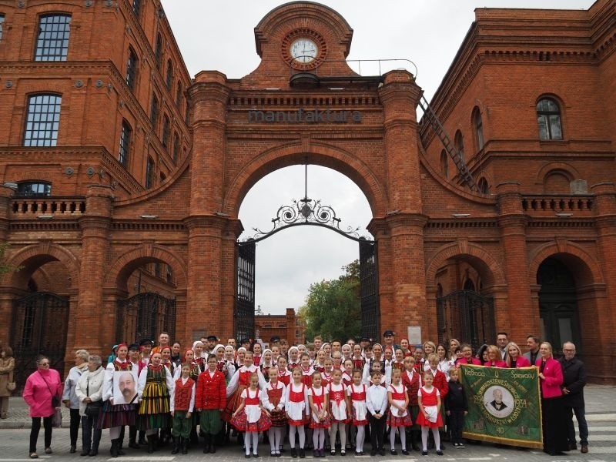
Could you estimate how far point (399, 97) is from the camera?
734 inches

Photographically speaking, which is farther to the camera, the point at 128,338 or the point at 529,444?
the point at 128,338

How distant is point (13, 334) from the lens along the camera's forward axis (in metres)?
17.3

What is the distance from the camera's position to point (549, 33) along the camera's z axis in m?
24.0

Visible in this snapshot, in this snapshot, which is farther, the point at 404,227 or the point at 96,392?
the point at 404,227

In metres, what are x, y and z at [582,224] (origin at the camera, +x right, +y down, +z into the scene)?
(9.98, -0.24, 18.16)

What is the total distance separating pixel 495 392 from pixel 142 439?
6.98m

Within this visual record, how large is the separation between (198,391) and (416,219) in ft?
35.2

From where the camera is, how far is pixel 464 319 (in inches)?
698

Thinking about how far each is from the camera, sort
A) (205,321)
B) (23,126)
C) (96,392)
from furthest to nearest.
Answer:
(23,126) → (205,321) → (96,392)

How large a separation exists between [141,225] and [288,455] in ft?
37.1

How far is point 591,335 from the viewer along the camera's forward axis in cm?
1812

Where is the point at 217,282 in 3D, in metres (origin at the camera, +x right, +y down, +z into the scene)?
(-3.11, 1.76, 17.17)

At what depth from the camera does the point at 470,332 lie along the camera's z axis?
19234mm

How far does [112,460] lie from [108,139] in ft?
61.6

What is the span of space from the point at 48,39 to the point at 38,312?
14040mm

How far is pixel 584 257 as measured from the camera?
17969 millimetres

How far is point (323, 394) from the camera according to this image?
29.8 feet

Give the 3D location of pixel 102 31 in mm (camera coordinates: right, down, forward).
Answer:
(-10124, -9820, 24641)

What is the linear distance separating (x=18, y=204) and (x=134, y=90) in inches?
473

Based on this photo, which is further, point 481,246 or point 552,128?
point 552,128

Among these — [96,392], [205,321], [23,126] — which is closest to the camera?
[96,392]

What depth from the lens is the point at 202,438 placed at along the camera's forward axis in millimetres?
10695
